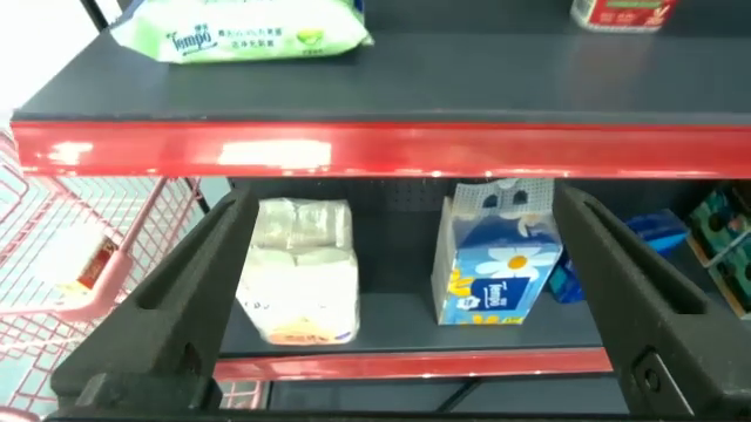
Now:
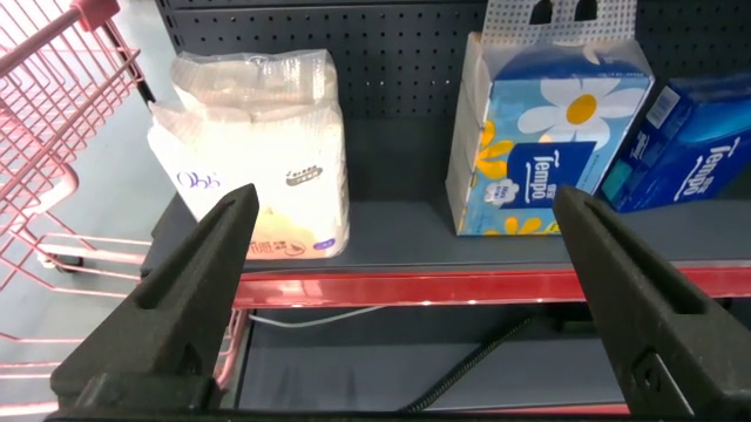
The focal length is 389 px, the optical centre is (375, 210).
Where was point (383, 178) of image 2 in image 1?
[384, 272]
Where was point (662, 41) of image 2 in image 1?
hidden
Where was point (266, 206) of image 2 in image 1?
[303, 317]
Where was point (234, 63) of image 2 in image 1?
[277, 208]
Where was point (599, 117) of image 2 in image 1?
[530, 266]
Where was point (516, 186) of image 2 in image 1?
[478, 299]
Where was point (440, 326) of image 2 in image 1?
hidden
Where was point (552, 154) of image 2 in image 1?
[501, 283]
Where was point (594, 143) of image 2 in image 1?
[529, 278]
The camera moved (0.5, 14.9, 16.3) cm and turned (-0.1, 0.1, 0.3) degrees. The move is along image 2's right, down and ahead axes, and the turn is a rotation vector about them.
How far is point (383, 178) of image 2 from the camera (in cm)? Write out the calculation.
In image 1: (384, 272)
Lens distortion: small
With the camera's turn undone = (384, 272) rotated by (0.1, -0.1, -0.3) degrees = (384, 271)
Parallax in y = 271 − 178 = 93 px
Pixels from centre = 271 − 210 = 61 px
Depth = (focal length × move down − pixels from centre × move ahead) / parallax = (389 × 14.9 − 61 × 16.3) / 93 = (5796.1 − 994.3) / 93 = 4801.8 / 93 = 51.6 cm
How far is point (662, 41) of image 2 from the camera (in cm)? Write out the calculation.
In image 1: hidden, so can't triangulate
Depth ≈ 52.8 cm
